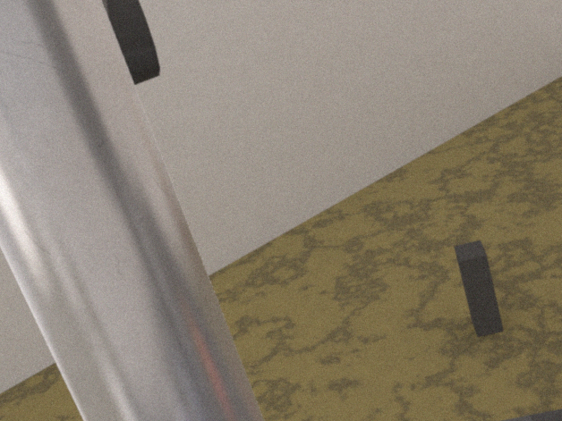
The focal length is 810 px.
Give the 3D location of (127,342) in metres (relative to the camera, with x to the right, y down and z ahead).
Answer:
(-0.048, 0.042, 0.252)

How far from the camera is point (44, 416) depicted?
8.116ft

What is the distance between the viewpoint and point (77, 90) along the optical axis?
0.231m

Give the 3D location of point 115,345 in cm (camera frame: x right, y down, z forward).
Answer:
(-5.2, 4.3, 25.3)

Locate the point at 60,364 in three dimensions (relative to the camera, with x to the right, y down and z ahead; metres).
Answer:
(-0.074, 0.052, 0.270)

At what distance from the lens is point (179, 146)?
2.871 metres

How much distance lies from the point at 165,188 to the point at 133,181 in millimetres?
16

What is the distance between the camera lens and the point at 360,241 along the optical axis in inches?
114.80

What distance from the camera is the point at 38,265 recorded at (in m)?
0.246

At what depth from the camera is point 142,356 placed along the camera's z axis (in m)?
0.255

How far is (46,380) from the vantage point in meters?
2.672

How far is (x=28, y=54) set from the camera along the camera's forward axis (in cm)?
22.3

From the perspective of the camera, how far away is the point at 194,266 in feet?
0.880
